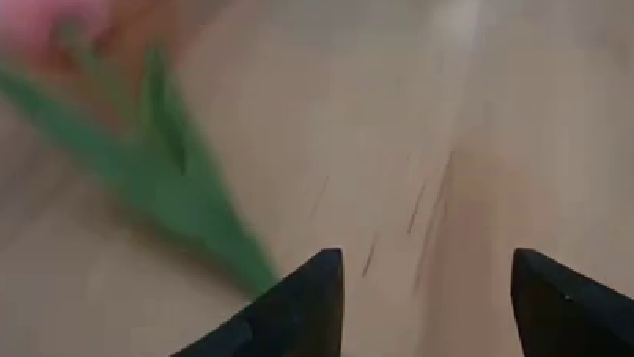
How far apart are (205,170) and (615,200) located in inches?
6.46

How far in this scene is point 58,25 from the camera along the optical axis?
18.8 cm

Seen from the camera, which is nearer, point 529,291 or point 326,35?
point 529,291

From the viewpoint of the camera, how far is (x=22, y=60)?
0.616 ft

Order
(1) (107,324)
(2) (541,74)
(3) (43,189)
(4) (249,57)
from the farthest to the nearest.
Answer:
(2) (541,74)
(4) (249,57)
(3) (43,189)
(1) (107,324)

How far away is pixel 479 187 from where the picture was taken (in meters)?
0.189

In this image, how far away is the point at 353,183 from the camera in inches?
7.10

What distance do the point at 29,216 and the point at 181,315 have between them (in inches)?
2.04

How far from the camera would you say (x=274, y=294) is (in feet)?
0.272

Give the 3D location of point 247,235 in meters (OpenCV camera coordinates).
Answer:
(-0.021, 0.017, 0.160)

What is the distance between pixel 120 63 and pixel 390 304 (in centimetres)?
12.9

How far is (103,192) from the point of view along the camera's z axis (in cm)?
16.1

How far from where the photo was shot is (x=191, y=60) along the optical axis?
7.99 inches

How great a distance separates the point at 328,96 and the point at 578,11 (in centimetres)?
19.1

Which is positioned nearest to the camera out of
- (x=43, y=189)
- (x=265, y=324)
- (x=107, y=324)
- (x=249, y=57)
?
(x=265, y=324)

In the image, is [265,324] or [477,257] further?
[477,257]

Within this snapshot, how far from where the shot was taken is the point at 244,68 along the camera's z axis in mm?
206

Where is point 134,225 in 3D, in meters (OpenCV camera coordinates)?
(-0.052, 0.014, 0.155)

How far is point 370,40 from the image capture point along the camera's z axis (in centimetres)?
23.3

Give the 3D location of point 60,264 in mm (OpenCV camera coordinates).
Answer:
(-68, 23, 145)

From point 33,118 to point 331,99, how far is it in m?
0.100

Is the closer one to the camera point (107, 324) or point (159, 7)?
point (107, 324)

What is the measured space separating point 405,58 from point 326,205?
9.4 cm
